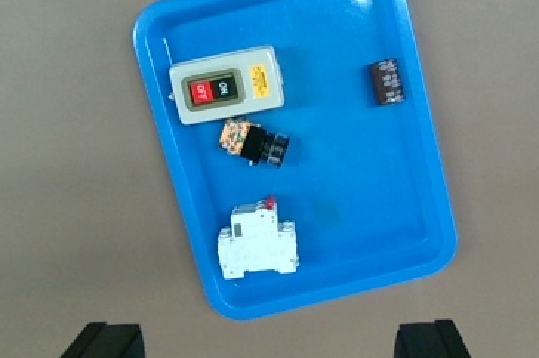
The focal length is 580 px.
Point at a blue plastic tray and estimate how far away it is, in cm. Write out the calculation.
Pixel: (359, 182)
Edge pixels: (169, 169), (428, 104)
Apparent span = sqrt((428 - 169)**2 + (169 - 104)**2) = 267 px
Actual span ~ 26.3 cm
Distance from the camera = focal length * actual span / apparent span = 580 * 26.3 / 267 = 57.1 cm
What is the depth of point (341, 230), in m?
0.612
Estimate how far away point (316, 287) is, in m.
0.599
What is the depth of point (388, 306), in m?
0.627
